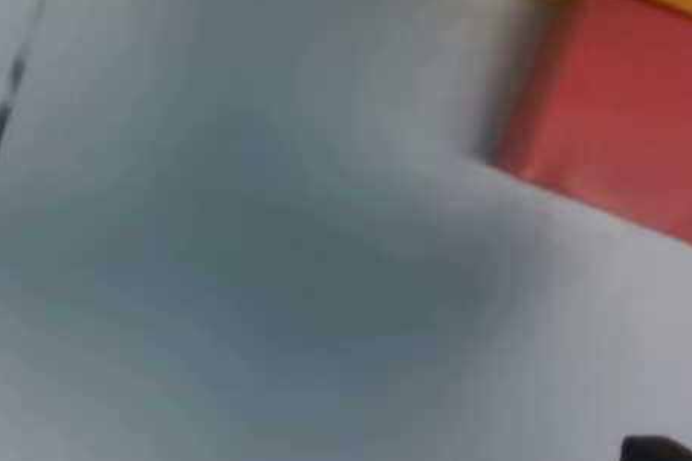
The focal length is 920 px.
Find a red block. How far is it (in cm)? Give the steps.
Pixel: (619, 127)
Endpoints: (604, 210), (680, 14)
Apparent span = √((680 − 604)² + (210 − 14)²) = 210 px
Real span ≈ 3.8 cm
Depth = focal length × real span ÷ apparent span = 920 × 3.8 ÷ 210 = 16.6 cm
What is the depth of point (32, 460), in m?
0.252
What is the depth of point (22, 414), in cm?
25.1
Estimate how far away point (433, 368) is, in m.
0.231
